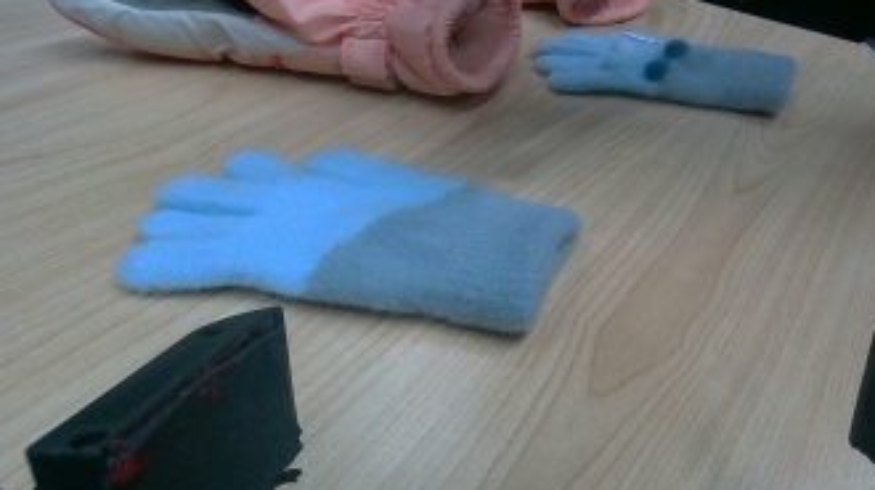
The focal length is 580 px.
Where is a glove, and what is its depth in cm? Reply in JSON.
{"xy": [356, 231], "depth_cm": 18.0}
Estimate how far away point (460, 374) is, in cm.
15.6
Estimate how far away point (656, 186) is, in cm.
23.3
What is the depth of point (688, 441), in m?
0.15
